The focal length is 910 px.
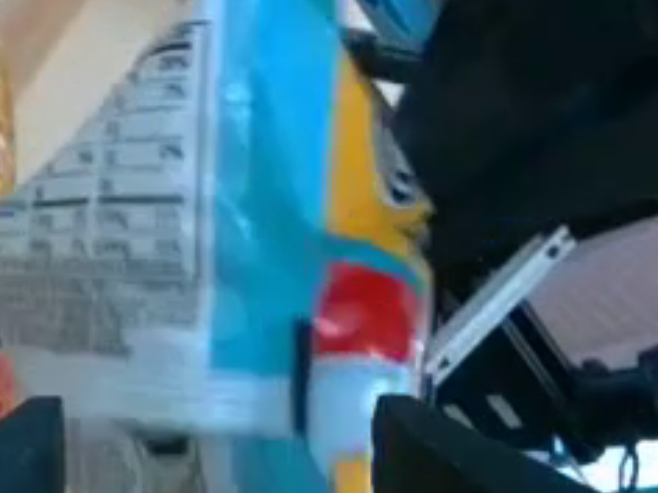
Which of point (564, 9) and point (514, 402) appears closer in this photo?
point (564, 9)

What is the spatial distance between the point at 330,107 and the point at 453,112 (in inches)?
1.51

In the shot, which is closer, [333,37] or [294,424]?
[294,424]

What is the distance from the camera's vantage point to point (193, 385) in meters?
0.132

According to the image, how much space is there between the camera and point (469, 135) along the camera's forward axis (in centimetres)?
18.2

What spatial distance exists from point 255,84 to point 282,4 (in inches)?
0.65

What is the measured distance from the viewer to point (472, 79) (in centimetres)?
18.1

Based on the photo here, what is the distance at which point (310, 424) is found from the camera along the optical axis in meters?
0.134

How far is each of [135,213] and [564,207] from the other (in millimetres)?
85

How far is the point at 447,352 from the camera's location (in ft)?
2.325

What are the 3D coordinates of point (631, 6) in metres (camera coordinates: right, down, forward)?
(0.049, -0.040, 0.166)

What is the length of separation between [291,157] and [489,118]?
51 mm

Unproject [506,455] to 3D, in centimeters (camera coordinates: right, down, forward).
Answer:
(1.6, 2.0, 9.2)

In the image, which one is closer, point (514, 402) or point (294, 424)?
point (294, 424)

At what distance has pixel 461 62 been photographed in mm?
182

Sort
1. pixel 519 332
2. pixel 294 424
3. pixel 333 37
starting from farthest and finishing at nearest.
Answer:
pixel 519 332, pixel 333 37, pixel 294 424

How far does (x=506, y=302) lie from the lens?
2.379 feet

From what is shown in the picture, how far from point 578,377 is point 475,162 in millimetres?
784

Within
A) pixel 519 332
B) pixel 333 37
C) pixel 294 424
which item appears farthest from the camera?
pixel 519 332

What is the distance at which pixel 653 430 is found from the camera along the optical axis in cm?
88.3

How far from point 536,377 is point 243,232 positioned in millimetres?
782

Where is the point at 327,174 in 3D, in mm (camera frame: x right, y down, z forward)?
(-1, -11, 148)

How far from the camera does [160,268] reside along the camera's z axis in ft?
0.444
